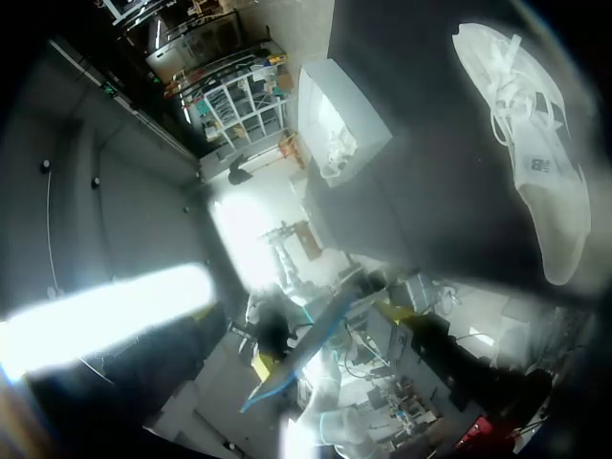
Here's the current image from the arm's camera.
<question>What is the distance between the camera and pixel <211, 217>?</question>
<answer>Pixel <211, 217> lies at roughly 4.739 m from the camera.</answer>
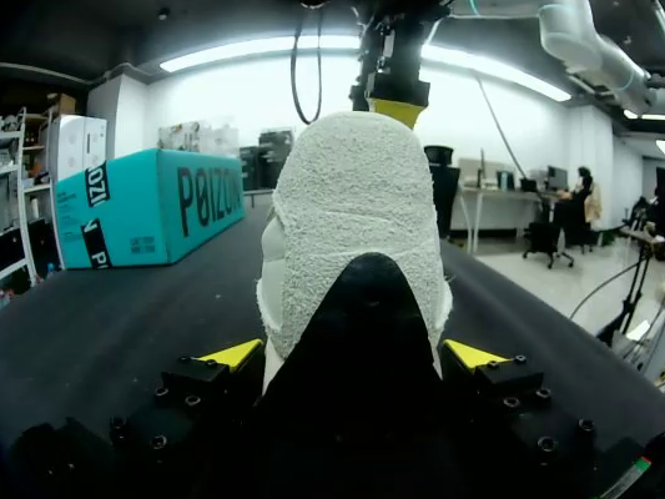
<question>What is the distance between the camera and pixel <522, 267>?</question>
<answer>Pixel <522, 267> lies at roughly 2.191 m from the camera.</answer>
